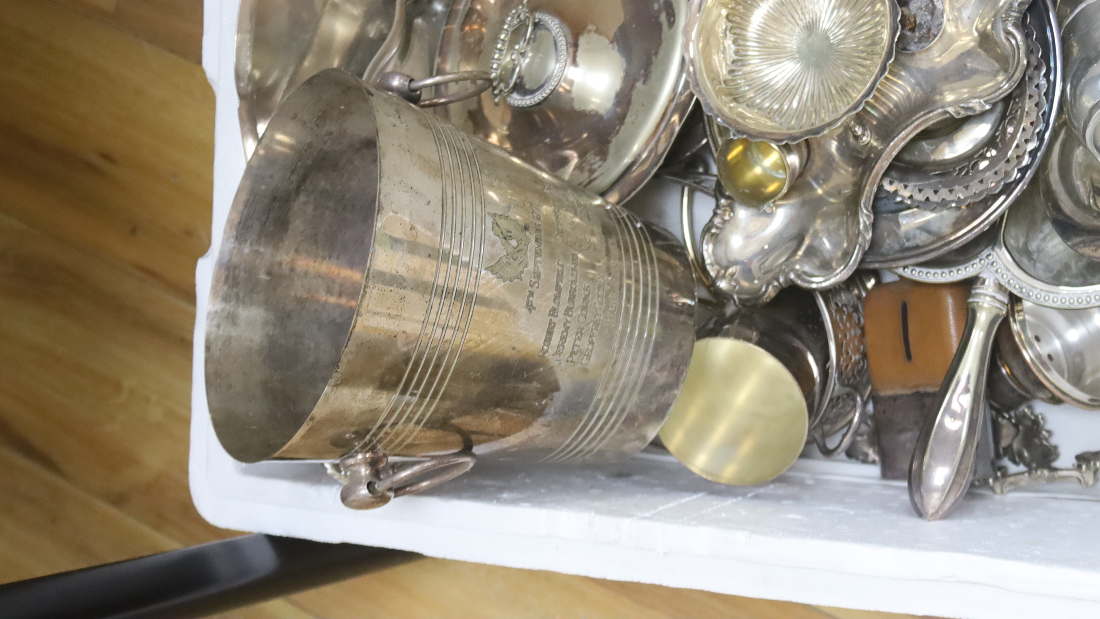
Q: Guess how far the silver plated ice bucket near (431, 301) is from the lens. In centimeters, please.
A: Approximately 58.3 centimeters.
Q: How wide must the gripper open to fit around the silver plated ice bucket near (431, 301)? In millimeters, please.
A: roughly 205 millimeters
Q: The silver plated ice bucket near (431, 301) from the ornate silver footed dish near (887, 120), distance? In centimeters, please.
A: Somewhere around 22.0 centimeters.
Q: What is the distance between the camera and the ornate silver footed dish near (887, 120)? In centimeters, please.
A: Somewhere near 66.1 centimeters.
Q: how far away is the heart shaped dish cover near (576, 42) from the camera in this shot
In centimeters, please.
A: It's 72.8 centimeters away.
